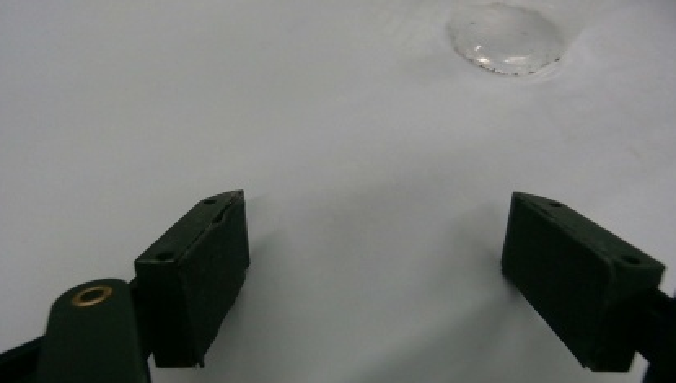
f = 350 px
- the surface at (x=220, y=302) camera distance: 0.08 metres
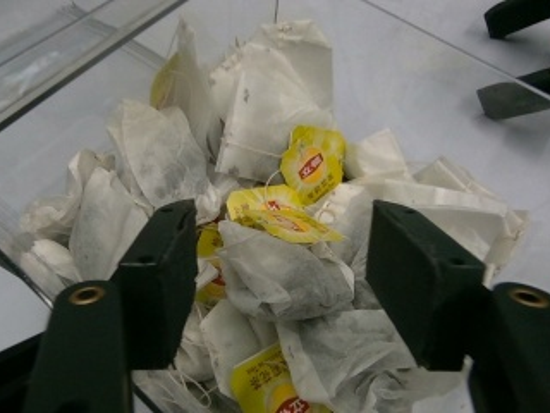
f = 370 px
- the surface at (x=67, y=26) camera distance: 0.26 metres
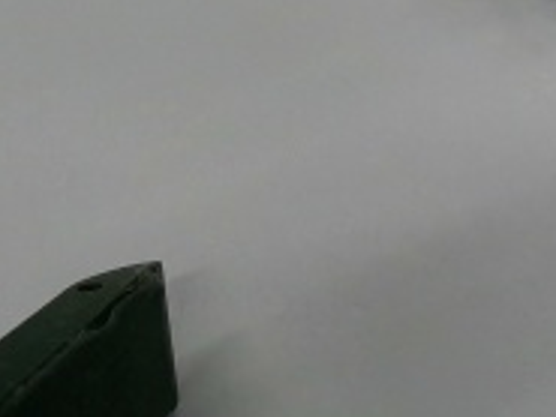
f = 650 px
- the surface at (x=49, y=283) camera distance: 0.12 metres
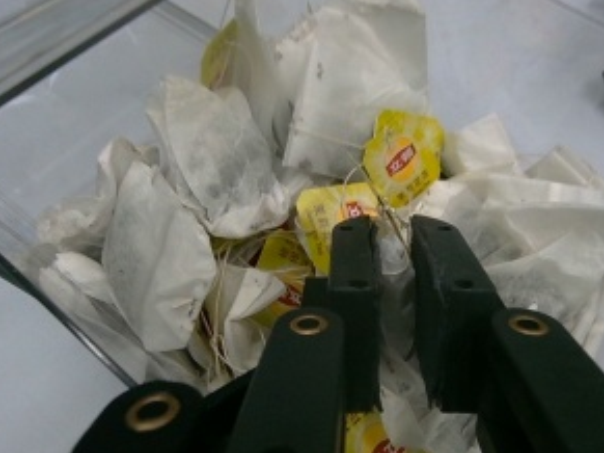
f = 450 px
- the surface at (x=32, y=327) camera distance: 0.19 metres
